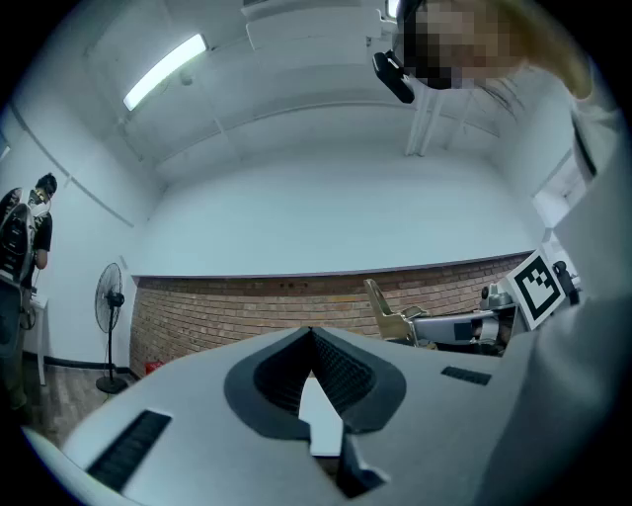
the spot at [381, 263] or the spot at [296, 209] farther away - the spot at [296, 209]
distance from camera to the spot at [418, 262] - 39.2 in
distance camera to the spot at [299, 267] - 42.6 in
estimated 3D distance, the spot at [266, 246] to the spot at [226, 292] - 22.6 in
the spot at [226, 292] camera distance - 47.8 in
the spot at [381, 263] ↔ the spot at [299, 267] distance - 23.6 in
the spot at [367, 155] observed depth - 61.1 in
